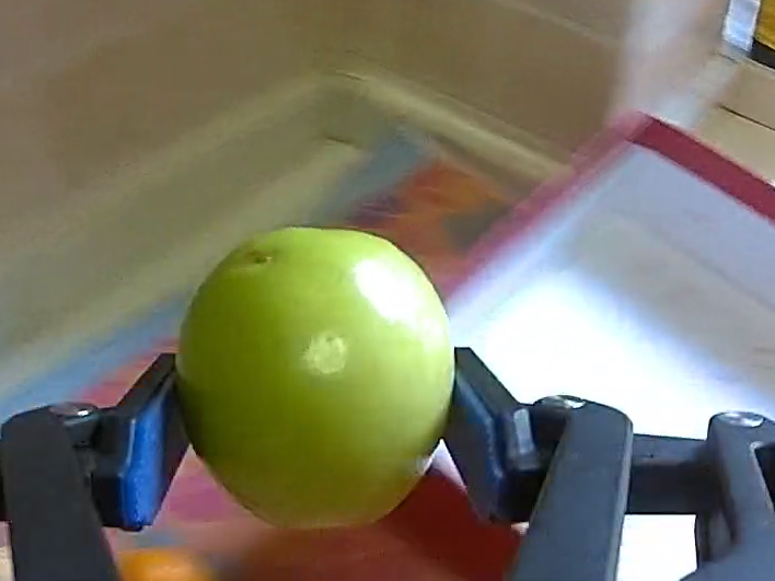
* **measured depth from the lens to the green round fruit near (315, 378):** 11.6 cm.
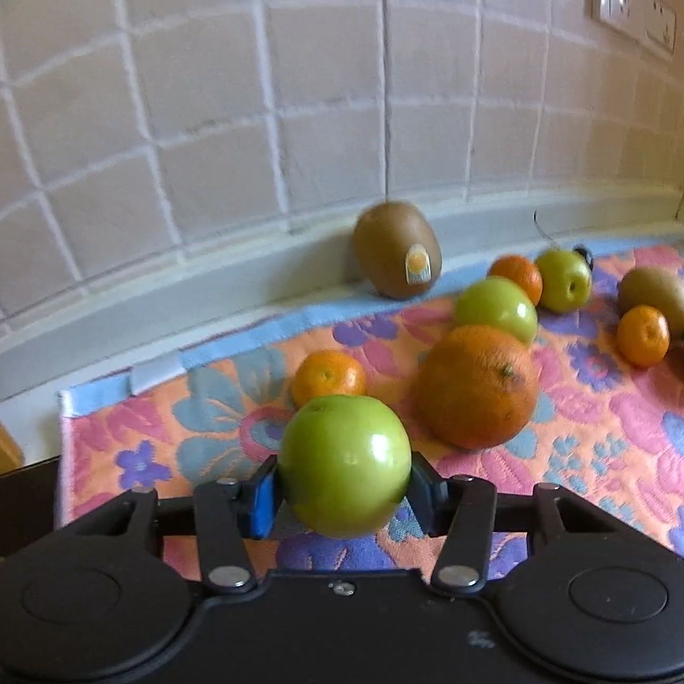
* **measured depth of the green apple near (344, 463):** 11.6 cm.
